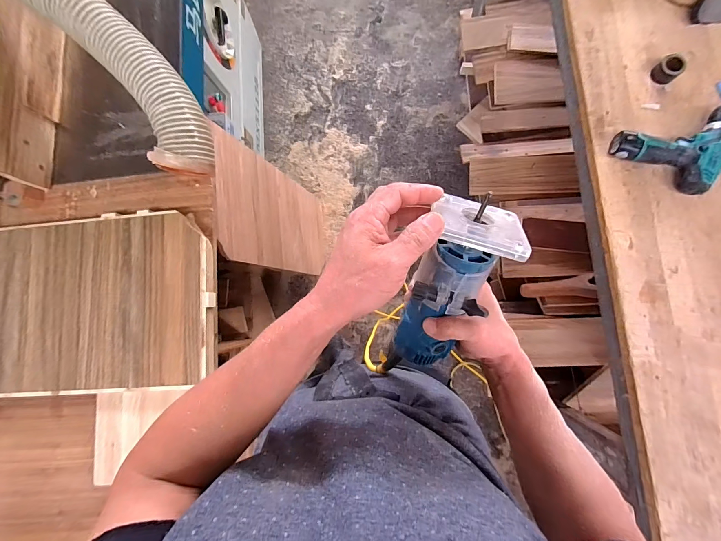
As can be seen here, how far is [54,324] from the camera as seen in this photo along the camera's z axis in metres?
0.66

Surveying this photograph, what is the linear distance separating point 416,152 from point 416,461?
1396 millimetres

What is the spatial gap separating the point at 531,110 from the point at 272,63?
1.24 meters

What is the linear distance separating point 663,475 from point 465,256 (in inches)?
26.32

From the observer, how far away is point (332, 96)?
153.1 centimetres

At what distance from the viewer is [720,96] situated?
0.63 m

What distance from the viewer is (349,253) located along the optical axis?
24.8 centimetres

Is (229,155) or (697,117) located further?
(229,155)

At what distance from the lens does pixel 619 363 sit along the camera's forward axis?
638 mm

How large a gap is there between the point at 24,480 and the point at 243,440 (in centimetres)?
74.1

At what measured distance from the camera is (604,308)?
2.202 feet

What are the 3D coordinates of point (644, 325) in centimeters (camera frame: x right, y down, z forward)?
(55.7, 10.7, 61.0)

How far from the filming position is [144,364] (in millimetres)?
637

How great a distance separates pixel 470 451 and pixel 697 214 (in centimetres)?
69.6

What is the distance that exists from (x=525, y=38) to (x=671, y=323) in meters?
0.95

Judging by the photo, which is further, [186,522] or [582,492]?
[582,492]

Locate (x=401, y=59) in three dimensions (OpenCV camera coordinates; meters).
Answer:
(0.196, -1.018, 1.503)

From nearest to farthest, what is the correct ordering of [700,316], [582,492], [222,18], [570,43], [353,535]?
[353,535]
[582,492]
[700,316]
[570,43]
[222,18]

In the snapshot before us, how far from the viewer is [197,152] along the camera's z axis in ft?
2.14

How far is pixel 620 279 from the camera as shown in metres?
0.63

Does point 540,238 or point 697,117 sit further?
point 540,238

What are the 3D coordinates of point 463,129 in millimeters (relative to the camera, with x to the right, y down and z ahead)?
(431, -593, 1310)

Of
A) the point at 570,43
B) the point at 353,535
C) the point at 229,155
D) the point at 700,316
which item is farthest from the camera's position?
the point at 229,155
